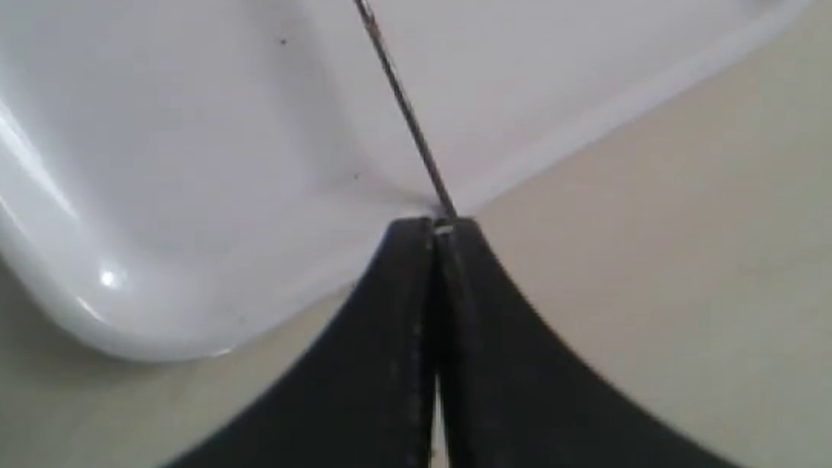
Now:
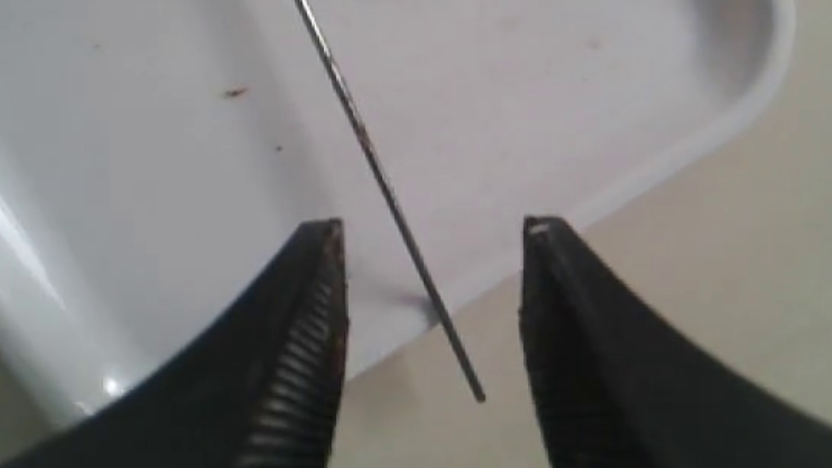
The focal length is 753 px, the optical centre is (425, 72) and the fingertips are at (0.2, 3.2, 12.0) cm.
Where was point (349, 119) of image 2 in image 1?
[358, 7]
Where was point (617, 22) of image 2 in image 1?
out of view
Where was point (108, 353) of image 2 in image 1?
[105, 247]
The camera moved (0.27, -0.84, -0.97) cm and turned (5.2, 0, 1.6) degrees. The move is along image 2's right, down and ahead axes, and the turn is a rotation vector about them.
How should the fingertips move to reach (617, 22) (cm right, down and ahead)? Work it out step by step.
Match in image 1: out of view, so can't triangulate
Estimated depth: about 18.9 cm
Right of the camera = (x - centre x) * depth / focal length = (617 - 425) * 18.9 / 753 = 4.8 cm
Down from the camera = (y - centre y) * depth / focal length = (22 - 72) * 18.9 / 753 = -1.3 cm
Offset = (right, down, depth) - fingertips = (4.8, -1.3, 18.9) - (0.2, 3.2, 12.0) = (4.6, -4.5, 6.9) cm
Would the fingertips close on that exact spot? no
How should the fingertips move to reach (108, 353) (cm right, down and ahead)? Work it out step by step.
Match in image 1: (105, 247)
Lens distortion: small
Without the rotation = (105, 247) rotated by (-5.2, 0, -1.6) degrees = (103, 330)
Disparity in y = 330 - 353 = -23 px
Pixels from centre = 330 - 72 = 258 px
Depth = (focal length * move down - pixels from centre * move ahead) / disparity = (753 * (-0.84) - 258 * (-0.97)) / (-23) = (-632.52 - (-250.26)) / (-23) = -382.26 / (-23) = 16.6 cm
Right of the camera = (x - centre x) * depth / focal length = (108 - 425) * 16.6 / 753 = -7.0 cm
Down from the camera = (y - centre y) * depth / focal length = (353 - 72) * 16.6 / 753 = 6.2 cm
Offset = (right, down, depth) - fingertips = (-7.0, 6.2, 16.6) - (0.2, 3.2, 12.0) = (-7.2, 3.0, 4.6) cm
Would the fingertips close on that exact spot? no
